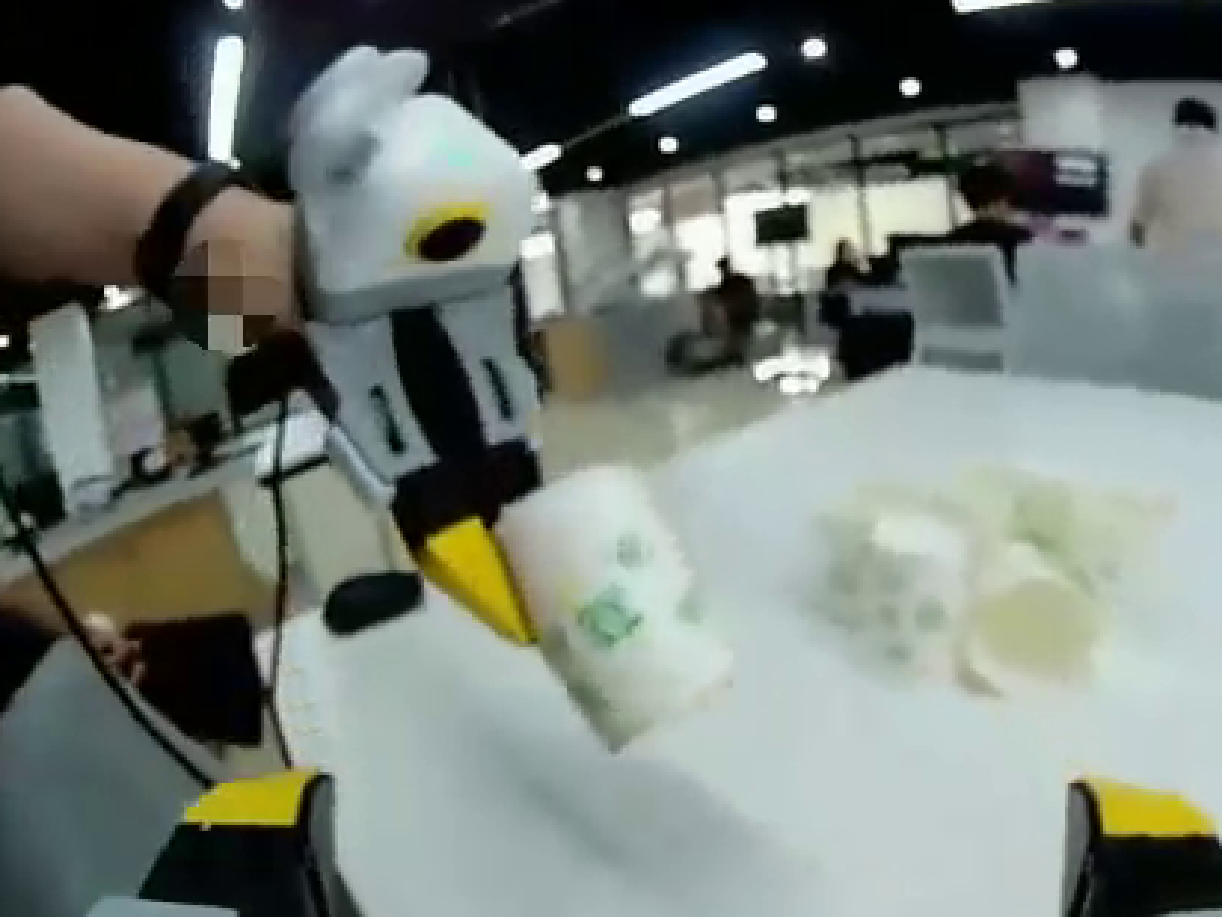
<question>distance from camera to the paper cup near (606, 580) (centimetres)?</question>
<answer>19.7 centimetres</answer>
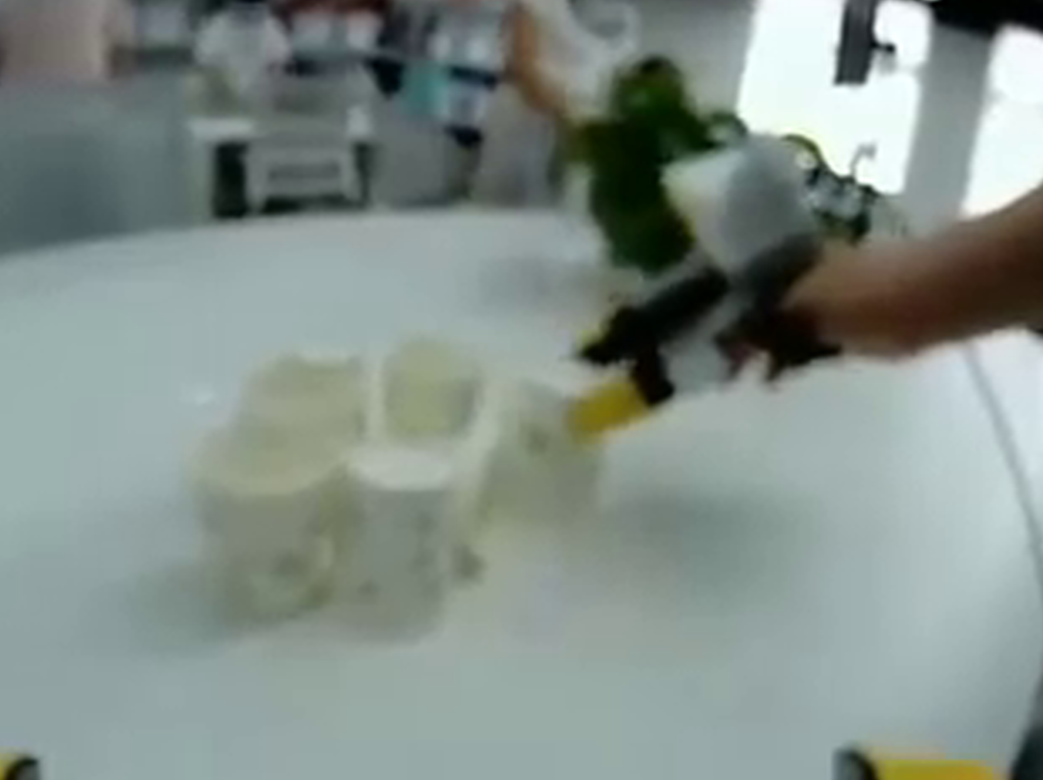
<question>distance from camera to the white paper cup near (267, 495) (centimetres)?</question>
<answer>31.6 centimetres</answer>
